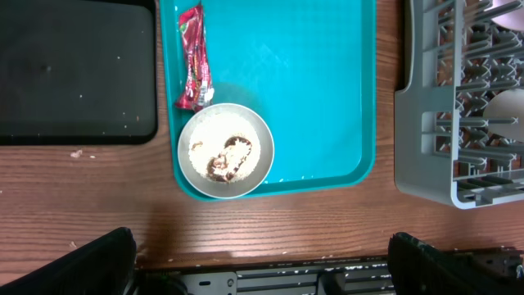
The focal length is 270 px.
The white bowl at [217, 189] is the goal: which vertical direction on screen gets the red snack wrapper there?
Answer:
down
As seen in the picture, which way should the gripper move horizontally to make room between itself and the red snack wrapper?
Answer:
right
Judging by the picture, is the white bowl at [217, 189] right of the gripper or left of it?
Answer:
left
